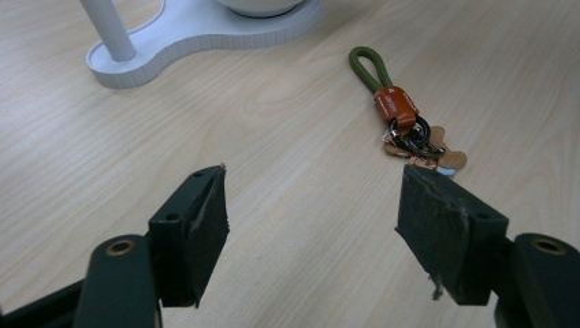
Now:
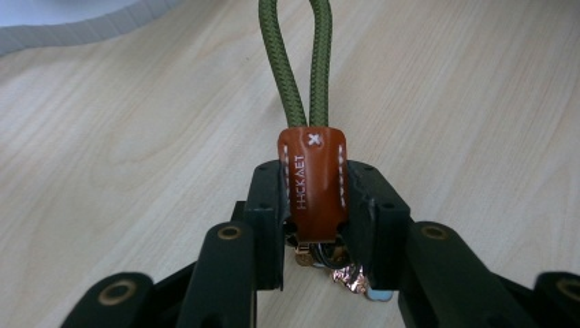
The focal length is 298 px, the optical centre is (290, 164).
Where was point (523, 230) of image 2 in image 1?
[533, 165]
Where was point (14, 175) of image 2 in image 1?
[198, 103]
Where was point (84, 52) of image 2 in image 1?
[243, 53]
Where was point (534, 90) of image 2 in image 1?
[528, 94]
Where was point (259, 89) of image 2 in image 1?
[348, 78]
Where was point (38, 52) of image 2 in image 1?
[218, 51]
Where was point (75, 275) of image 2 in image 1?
[231, 154]
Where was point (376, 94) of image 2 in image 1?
[422, 87]
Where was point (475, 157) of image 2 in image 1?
[492, 124]
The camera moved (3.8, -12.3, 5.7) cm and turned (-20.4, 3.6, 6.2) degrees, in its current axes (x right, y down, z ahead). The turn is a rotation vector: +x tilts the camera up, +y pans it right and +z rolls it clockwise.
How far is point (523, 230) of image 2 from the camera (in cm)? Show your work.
Match in image 1: (533, 165)
Lens distortion: small
With the camera's turn undone = (533, 165) rotated by (20.4, -3.6, -6.2) degrees = (514, 30)
Shift in y = 30 - 230 = -200 px
Pixels from centre = 30 - 164 = -134 px
Depth = (focal length * move down - pixels from centre * move ahead) / shift = (298 * (-12.3) - (-134) * 5.7) / (-200) = (-3665.4 - (-763.8)) / (-200) = -2901.6 / (-200) = 14.5 cm
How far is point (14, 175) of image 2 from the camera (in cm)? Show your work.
Match in image 1: (198, 103)
Lens distortion: small
With the camera's turn undone = (198, 103) rotated by (20.4, -3.6, -6.2) degrees = (148, -11)
Shift in y = -11 - 175 = -186 px
Pixels from centre = -11 - 164 = -175 px
Depth = (focal length * move down - pixels from centre * move ahead) / shift = (298 * (-12.3) - (-175) * 5.7) / (-186) = (-3665.4 - (-997.5)) / (-186) = -2667.9 / (-186) = 14.3 cm
